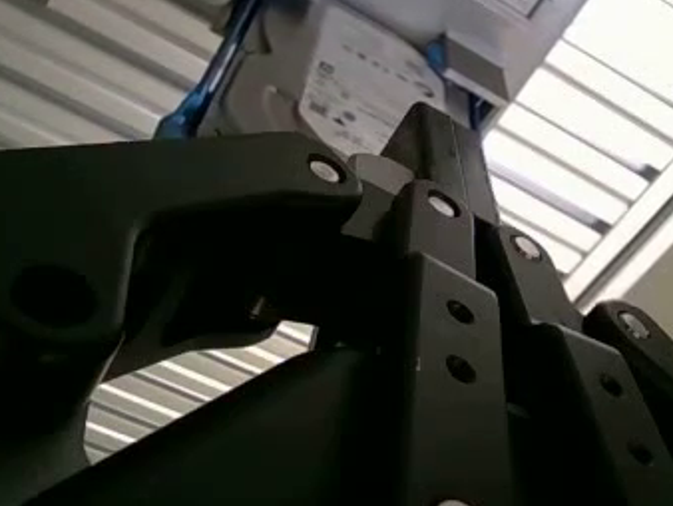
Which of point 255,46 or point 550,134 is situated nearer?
point 255,46

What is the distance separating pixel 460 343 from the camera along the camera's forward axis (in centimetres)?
8.6

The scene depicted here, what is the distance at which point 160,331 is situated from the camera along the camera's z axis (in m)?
0.097

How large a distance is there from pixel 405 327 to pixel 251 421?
0.020 m

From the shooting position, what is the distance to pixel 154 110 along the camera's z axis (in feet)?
1.298

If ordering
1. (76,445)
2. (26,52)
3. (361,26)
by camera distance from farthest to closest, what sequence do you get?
(26,52) → (361,26) → (76,445)

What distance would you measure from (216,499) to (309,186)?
0.161ft

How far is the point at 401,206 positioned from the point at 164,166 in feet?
0.122

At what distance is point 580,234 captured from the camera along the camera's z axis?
0.420 metres

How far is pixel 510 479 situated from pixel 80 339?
1.54 inches

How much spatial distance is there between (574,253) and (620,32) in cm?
13.0

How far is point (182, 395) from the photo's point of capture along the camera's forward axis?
526 millimetres

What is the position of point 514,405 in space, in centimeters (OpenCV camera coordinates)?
(2.2, 1.9, 9.9)

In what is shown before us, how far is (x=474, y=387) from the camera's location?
0.264 feet

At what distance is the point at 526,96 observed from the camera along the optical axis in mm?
372

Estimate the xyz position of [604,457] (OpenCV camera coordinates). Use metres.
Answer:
(0.027, 0.020, 0.079)

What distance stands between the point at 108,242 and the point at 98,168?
13mm

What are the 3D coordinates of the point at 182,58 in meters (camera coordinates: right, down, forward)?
(-0.074, -0.093, 0.377)

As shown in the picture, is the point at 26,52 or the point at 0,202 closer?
the point at 0,202

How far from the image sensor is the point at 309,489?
7.1cm

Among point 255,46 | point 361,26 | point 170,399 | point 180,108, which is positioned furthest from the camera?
point 170,399

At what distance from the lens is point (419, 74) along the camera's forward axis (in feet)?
1.079

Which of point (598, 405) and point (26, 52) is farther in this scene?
point (26, 52)
